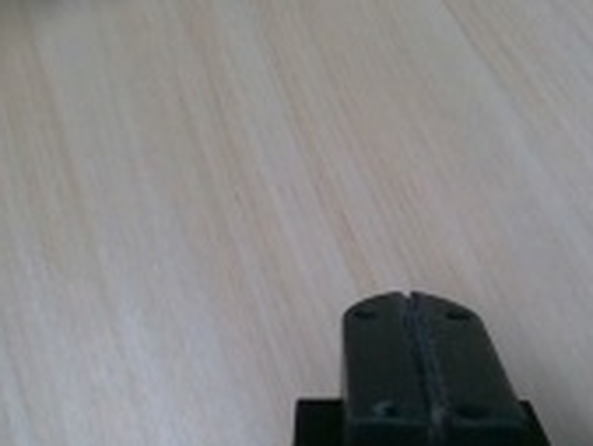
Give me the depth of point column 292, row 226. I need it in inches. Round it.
Estimated at 6 inches.
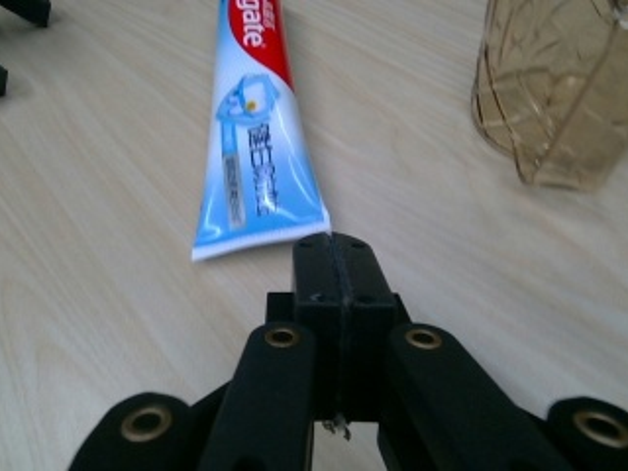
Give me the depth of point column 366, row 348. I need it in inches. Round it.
Estimated at 3 inches.
